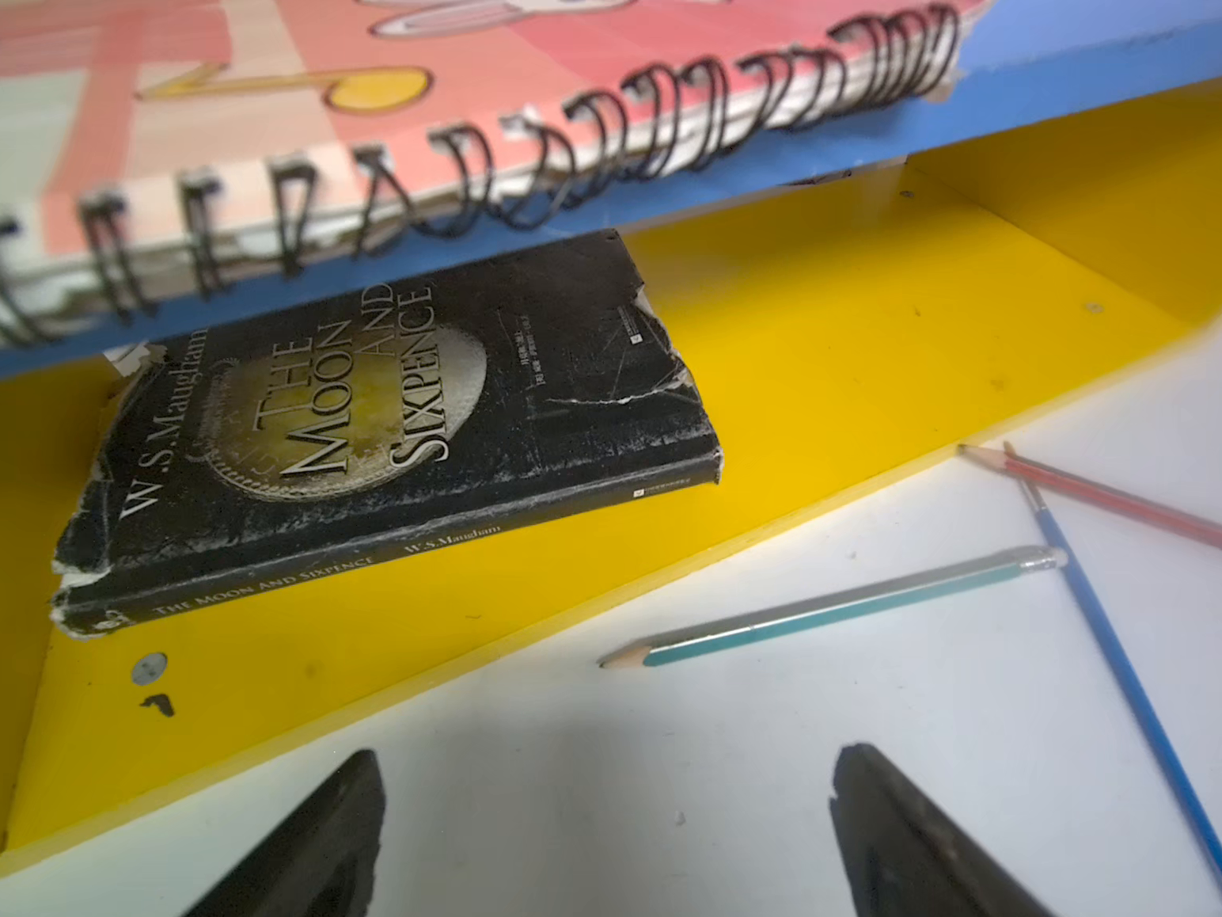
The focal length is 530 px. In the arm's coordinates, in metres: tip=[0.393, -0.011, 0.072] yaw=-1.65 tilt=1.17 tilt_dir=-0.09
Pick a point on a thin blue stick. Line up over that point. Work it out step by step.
Thin blue stick: pixel (1079, 585)
Where the gripper would land: (611, 834)
Offset right in the image ≈ 0.166 m
Offset up in the image ≈ 0.067 m
Image right, in the arm's axes = (cos(yaw), sin(yaw)) = (cos(-1.65), sin(-1.65)) = (-0.079, -0.997)
Image up, in the arm's axes = (-sin(yaw), cos(yaw)) = (0.997, -0.079)
Move = offset right · image right + offset up · image up = 0.166 · (-0.079, -0.997) + 0.067 · (0.997, -0.079) = (0.054, -0.171) m
Goal = tip + move = (0.393, -0.011) + (0.054, -0.171) = (0.447, -0.182) m
Distance to move = √(0.054² + (-0.171)²) = 0.179 m
Already lined up (within 0.02 m)? 0.179 ≥ 0.02, so no
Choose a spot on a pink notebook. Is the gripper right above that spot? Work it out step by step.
Pink notebook: pixel (114, 153)
Where the gripper would land: (611, 834)
Offset right in the image ≈ -0.055 m
Offset up in the image ≈ 0.038 m
Image right, in the arm's axes = (cos(yaw), sin(yaw)) = (cos(-1.65), sin(-1.65)) = (-0.079, -0.997)
Image up, in the arm's axes = (-sin(yaw), cos(yaw)) = (0.997, -0.079)
Move = offset right · image right + offset up · image up = -0.055 · (-0.079, -0.997) + 0.038 · (0.997, -0.079) = (0.042, 0.052) m
Goal = tip + move = (0.393, -0.011) + (0.042, 0.052) = (0.435, 0.041) m
Distance to move = √(0.042² + 0.052²) = 0.067 m
Lined up (within 0.02 m)? 0.067 ≥ 0.02, so no
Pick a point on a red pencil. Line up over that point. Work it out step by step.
Red pencil: pixel (1122, 503)
Where the gripper would land: (611, 834)
Offset right in the image ≈ 0.198 m
Offset up in the image ≈ 0.099 m
Image right, in the arm's axes = (cos(yaw), sin(yaw)) = (cos(-1.65), sin(-1.65)) = (-0.079, -0.997)
Image up, in the arm's axes = (-sin(yaw), cos(yaw)) = (0.997, -0.079)
Move = offset right · image right + offset up · image up = 0.198 · (-0.079, -0.997) + 0.099 · (0.997, -0.079) = (0.083, -0.205) m
Goal = tip + move = (0.393, -0.011) + (0.083, -0.205) = (0.476, -0.216) m
Distance to move = √(0.083² + (-0.205)²) = 0.221 m
Already lined up (within 0.02 m)? 0.221 ≥ 0.02, so no
